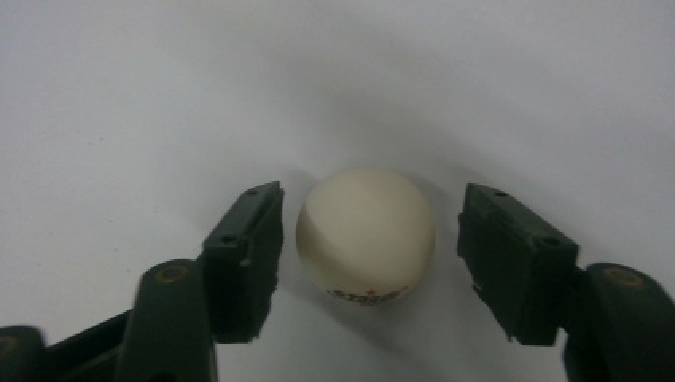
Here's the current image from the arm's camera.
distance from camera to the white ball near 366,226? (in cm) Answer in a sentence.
Along the camera's viewing axis, the white ball near 366,226 is 8.2cm out.
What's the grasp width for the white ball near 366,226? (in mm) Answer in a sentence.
The white ball near 366,226 is approximately 31mm in width.
